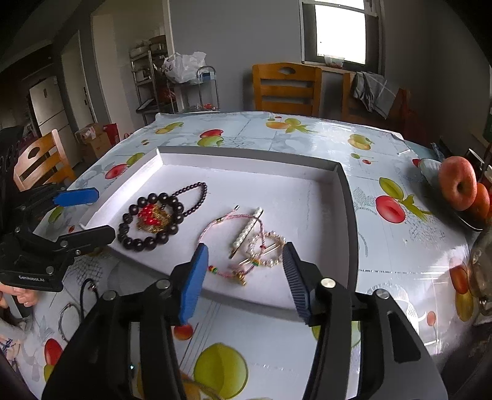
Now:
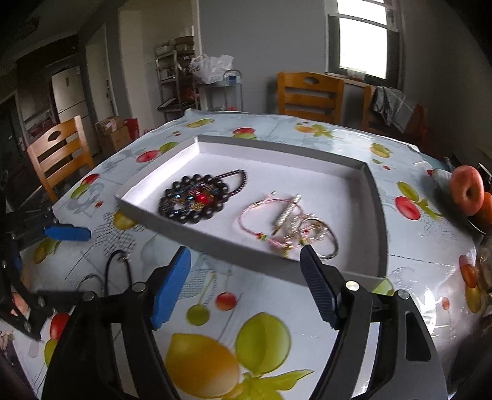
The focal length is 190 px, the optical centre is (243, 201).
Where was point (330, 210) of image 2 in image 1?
[297, 222]
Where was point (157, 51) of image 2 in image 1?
[132, 53]
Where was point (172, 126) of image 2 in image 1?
[142, 133]
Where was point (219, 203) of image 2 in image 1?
[173, 225]
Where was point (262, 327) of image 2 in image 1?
[219, 357]
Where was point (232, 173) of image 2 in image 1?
[192, 187]
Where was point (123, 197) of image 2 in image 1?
[87, 224]
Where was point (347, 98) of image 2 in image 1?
[325, 86]
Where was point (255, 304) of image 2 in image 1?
[210, 334]
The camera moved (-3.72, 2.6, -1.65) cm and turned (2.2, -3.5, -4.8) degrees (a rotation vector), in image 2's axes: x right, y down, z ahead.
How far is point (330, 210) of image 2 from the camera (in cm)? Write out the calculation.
Match in image 1: (297, 222)
Lens distortion: too large to triangulate
Depth by eye ≈ 21.2 cm
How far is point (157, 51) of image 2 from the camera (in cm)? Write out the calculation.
Match in image 1: (132, 53)
Lens distortion: too large to triangulate
Depth by eye ≈ 169.9 cm
